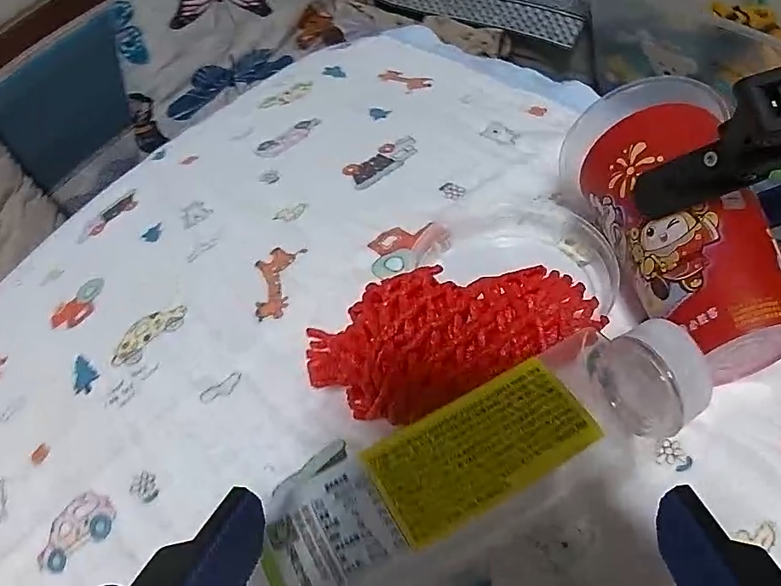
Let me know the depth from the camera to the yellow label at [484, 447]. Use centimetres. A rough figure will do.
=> about 14 cm
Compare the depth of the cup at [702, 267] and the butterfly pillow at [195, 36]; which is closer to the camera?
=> the cup
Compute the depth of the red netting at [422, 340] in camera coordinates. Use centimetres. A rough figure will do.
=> about 17 cm
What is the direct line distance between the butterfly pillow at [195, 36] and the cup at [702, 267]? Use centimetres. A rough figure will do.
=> about 102 cm
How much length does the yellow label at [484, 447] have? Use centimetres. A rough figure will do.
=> about 6 cm
